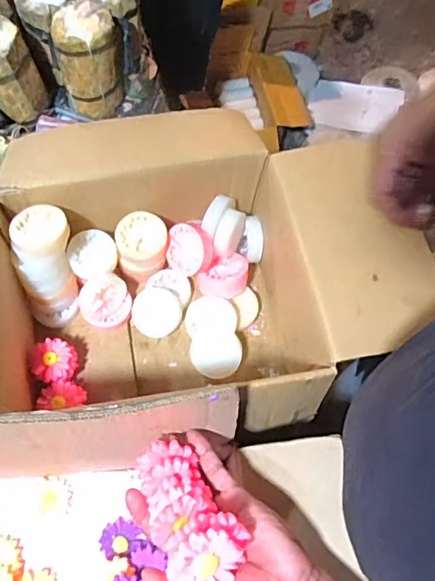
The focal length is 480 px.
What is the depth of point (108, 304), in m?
0.635
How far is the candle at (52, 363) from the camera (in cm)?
60.3
